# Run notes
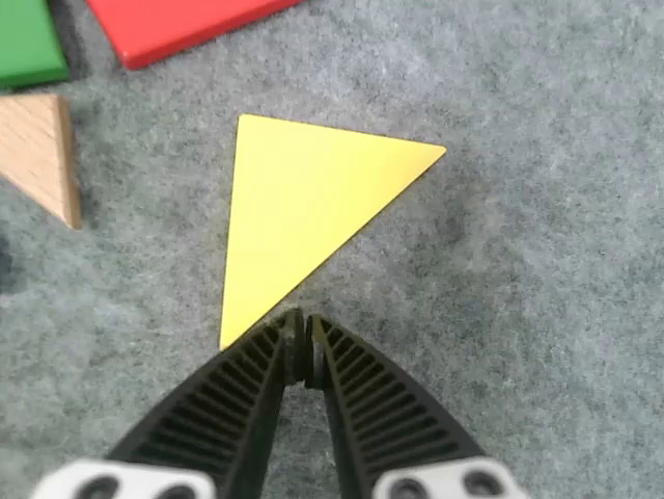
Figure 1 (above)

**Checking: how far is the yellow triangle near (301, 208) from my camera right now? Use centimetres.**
14.5 centimeters

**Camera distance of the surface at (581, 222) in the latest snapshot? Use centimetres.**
17.2 centimeters

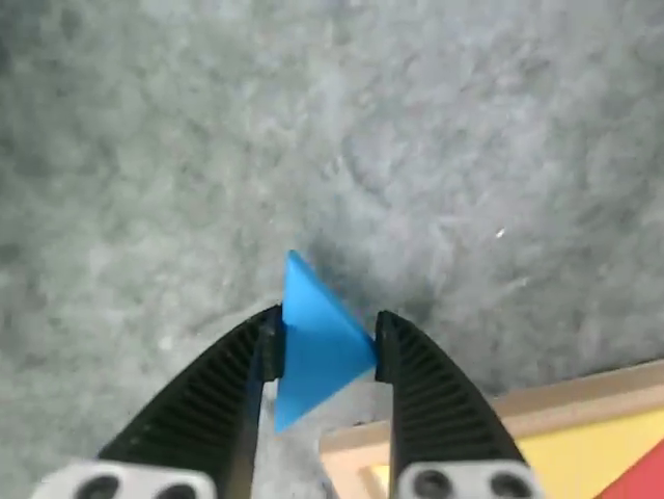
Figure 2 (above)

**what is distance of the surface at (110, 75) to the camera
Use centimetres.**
10.7 centimeters

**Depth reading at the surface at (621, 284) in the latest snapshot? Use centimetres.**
13.0 centimeters

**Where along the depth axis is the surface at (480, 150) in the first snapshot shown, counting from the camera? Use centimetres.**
16.4 centimeters

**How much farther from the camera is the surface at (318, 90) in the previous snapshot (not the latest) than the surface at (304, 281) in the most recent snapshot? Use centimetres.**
3.6 centimeters

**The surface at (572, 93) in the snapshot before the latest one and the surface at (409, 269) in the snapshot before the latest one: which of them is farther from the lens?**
The surface at (572, 93) in the snapshot before the latest one

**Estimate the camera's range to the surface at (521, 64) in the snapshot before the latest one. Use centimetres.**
17.2 centimeters

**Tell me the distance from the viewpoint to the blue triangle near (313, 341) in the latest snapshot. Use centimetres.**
11.7 centimeters

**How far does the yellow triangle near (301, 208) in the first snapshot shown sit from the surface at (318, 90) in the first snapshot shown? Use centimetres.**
3.8 centimeters

